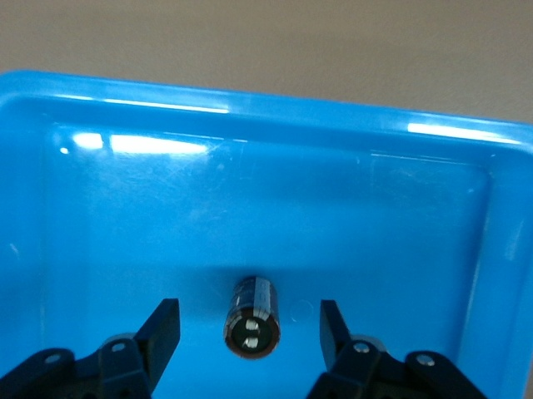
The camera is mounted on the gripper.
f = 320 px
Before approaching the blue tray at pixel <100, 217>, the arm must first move 9.9cm to the left and 4.9cm up.
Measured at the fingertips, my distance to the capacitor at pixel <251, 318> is 1.0cm.
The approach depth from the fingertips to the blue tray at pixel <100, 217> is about 4.8cm.
